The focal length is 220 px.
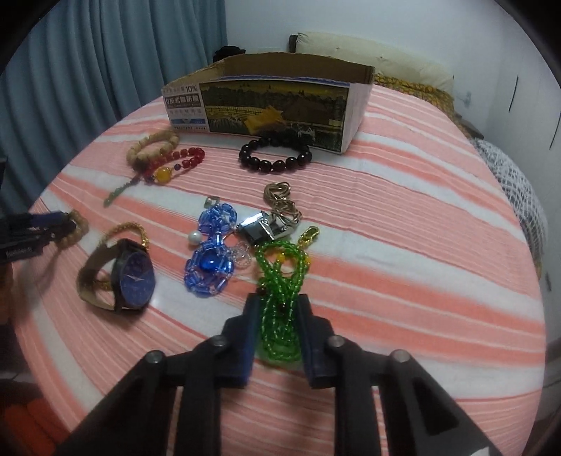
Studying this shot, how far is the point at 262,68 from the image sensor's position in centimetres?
32.2

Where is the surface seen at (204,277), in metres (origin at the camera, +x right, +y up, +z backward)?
(-0.048, -0.023, -0.137)

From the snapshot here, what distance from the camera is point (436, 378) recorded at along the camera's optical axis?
3.44 inches

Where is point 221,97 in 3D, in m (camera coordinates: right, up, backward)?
(-0.068, 0.180, -0.218)

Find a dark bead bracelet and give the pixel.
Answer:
(275, 158)

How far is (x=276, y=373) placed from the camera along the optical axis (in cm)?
10.3

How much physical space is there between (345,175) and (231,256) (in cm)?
13.6

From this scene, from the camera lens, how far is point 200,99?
0.749 ft

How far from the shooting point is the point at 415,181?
0.196 metres

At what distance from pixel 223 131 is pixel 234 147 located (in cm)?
4.8

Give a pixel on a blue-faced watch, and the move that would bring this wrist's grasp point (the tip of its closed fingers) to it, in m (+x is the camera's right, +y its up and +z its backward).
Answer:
(133, 281), offset (-0.092, 0.012, 0.015)

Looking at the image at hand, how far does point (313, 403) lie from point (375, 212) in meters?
0.152

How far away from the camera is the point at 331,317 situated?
12.1cm

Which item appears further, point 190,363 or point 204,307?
point 204,307

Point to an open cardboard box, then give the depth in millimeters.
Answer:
[274, 102], 203 millimeters

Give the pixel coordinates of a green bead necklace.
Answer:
(281, 260)

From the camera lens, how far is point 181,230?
167 millimetres

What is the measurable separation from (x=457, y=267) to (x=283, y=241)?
150 millimetres

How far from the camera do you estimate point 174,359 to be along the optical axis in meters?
0.068

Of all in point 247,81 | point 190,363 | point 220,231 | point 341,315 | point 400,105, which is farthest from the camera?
point 400,105

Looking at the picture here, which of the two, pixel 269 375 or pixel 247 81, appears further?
pixel 247 81
